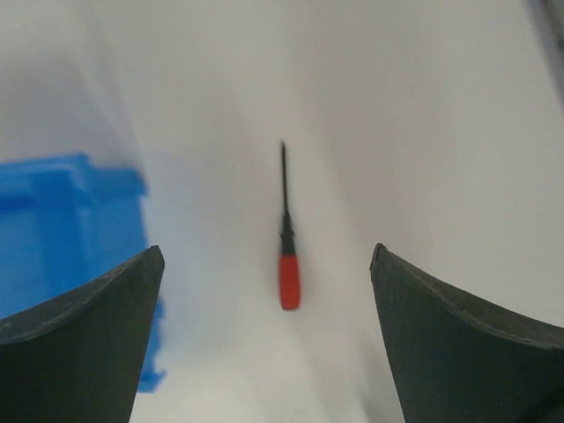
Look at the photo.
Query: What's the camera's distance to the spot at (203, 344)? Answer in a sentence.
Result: I'd estimate 42.7 cm.
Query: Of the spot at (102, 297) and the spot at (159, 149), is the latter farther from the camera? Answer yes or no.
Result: Yes.
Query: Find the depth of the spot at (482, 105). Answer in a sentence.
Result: That's 37.1 cm.
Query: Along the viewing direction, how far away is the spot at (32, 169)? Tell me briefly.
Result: Looks like 30.3 cm.
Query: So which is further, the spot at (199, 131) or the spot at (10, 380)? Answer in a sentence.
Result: I think the spot at (199, 131).
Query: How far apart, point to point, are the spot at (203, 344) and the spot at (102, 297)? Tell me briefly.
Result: About 36.0 cm.
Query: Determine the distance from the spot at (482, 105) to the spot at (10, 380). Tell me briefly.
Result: 41.3 cm or so.
